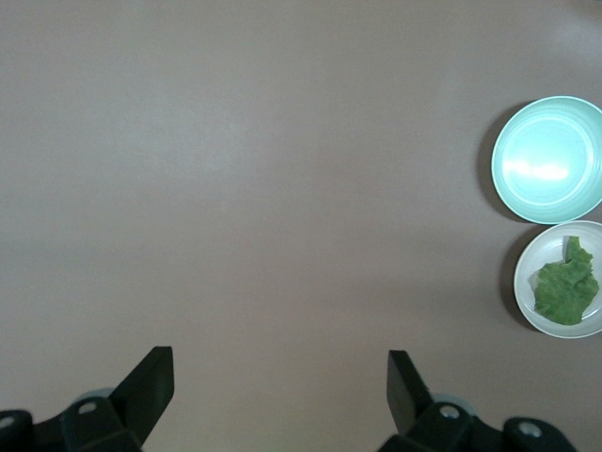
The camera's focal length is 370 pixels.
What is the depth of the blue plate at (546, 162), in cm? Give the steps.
True span ≈ 19.6 cm
Edge pixels: (546, 98), (546, 223)
Span in the image = 223 - 98 = 125 px
Depth = focal length × true span / span in the image = 370 × 19.6 / 125 = 58.0 cm
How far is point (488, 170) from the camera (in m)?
0.595
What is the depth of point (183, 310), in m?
0.635
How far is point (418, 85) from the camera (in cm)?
58.0
